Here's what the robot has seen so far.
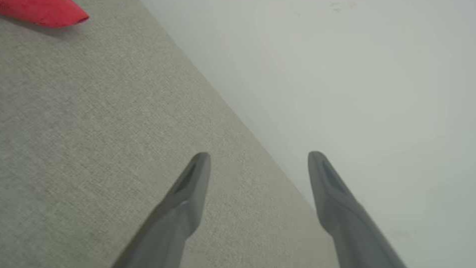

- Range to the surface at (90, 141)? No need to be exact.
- about 208 mm
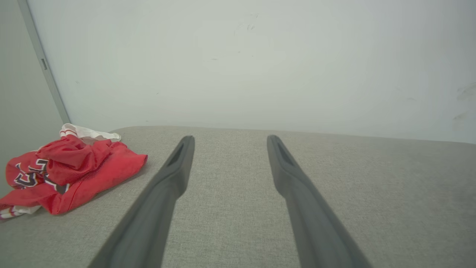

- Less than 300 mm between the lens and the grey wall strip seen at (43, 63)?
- no
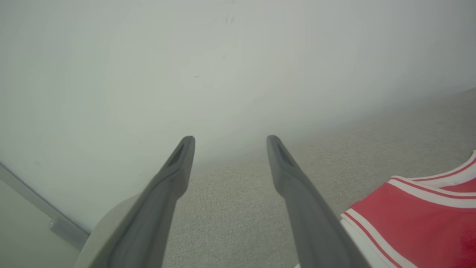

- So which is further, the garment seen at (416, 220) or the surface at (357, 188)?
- the surface at (357, 188)
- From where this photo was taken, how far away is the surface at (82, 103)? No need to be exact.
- about 420 mm
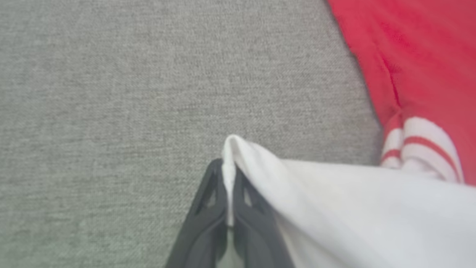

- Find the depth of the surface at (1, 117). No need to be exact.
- about 116 mm
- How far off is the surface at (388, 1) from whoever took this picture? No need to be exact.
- about 164 mm
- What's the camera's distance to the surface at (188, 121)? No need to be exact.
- about 117 mm
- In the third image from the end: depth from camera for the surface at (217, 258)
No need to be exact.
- about 196 mm
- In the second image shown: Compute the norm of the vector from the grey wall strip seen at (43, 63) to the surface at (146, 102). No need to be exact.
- about 376 mm
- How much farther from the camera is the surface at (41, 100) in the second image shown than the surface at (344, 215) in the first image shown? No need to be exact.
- 528 mm
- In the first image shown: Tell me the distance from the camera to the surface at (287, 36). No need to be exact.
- about 527 mm
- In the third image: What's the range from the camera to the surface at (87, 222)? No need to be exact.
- about 622 mm
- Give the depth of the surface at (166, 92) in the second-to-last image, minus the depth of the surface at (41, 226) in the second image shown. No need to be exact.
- 210 mm
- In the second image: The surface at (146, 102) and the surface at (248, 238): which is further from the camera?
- the surface at (146, 102)
